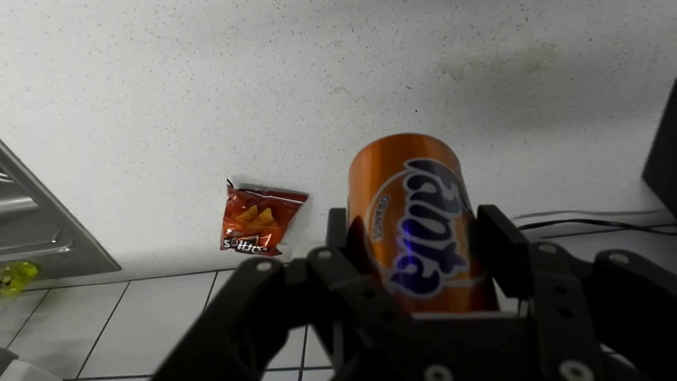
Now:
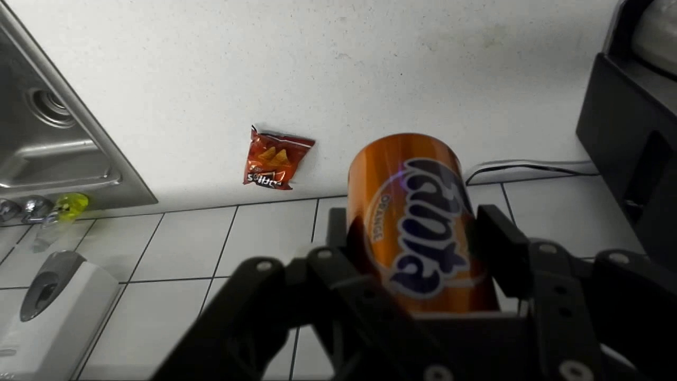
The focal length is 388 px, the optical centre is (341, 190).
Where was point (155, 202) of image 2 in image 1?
[118, 269]
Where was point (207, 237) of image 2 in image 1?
[178, 315]
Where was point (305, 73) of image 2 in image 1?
[292, 114]
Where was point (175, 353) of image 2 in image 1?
on the gripper
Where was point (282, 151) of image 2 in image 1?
[267, 210]
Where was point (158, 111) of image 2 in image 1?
[111, 165]
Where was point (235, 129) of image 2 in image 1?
[207, 184]
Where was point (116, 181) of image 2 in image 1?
[67, 247]
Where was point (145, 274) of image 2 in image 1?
[98, 367]
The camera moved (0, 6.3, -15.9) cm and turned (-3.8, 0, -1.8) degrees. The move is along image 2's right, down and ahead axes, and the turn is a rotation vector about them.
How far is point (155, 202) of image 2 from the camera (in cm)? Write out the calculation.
In image 1: (118, 269)
Lens distortion: small
With the camera's turn undone = (118, 269) rotated by (3.8, 0, 1.8) degrees = (118, 236)
Parallax in x = 118 − 155 = -37 px
Pixels from centre = 118 − 341 = -223 px
Depth = (focal length × move right − pixels from centre × move ahead) ÷ parallax = (388 × 0 − (-223) × (-15.9)) ÷ (-37) = (0 − 3545.7) ÷ (-37) = -3545.7 ÷ (-37) = 95.8 cm
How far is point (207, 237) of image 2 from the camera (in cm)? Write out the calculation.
In image 1: (178, 315)
Lens distortion: small
With the camera's turn undone = (178, 315) rotated by (3.8, 0, 1.8) degrees = (178, 282)
Parallax in y = 282 − 237 = 45 px
Pixels from centre = 282 − 190 = 92 px
Depth = (focal length × move down − pixels from centre × move ahead) ÷ parallax = (388 × 6.3 − 92 × (-15.9)) ÷ 45 = (2444.4 − (-1462.8)) ÷ 45 = 3907.2 ÷ 45 = 86.8 cm
